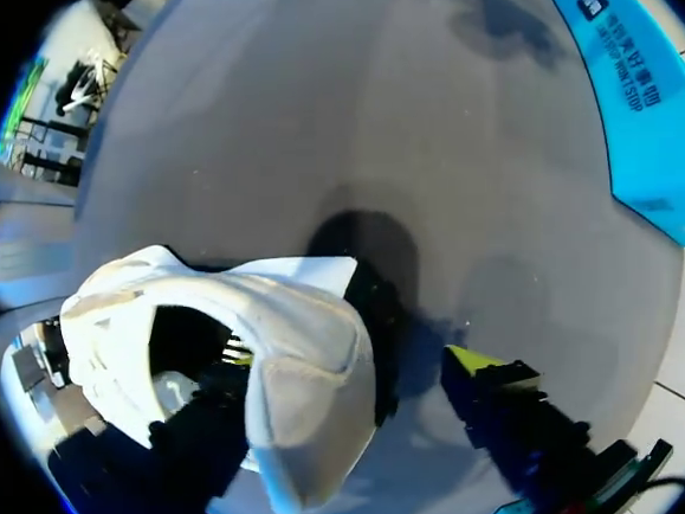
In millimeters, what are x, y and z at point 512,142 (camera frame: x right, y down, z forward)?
(121, -84, 135)

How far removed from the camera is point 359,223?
0.493 ft

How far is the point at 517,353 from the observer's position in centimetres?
14.3

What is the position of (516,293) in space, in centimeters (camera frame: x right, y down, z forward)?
(12.0, 2.6, 14.1)

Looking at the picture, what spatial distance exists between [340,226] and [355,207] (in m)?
0.015

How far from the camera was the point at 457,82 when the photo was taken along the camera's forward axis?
0.137 m

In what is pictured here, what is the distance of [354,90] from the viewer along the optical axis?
0.479ft

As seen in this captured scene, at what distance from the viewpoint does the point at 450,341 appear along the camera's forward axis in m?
0.148

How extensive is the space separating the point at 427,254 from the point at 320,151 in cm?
9.5

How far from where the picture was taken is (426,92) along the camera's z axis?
141mm

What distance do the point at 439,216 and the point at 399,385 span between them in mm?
117

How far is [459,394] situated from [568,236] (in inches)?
6.21

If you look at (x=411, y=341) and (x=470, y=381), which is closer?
(x=470, y=381)

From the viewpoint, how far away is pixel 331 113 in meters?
0.148

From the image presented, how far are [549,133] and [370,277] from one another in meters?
0.187

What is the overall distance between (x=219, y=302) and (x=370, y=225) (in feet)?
0.328

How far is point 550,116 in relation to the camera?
12.8cm

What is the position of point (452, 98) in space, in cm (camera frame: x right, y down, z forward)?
(7.5, -11.4, 13.9)

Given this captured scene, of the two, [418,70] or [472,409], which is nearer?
[472,409]

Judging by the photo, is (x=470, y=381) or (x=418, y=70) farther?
(x=418, y=70)

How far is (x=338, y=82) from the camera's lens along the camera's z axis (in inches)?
5.77
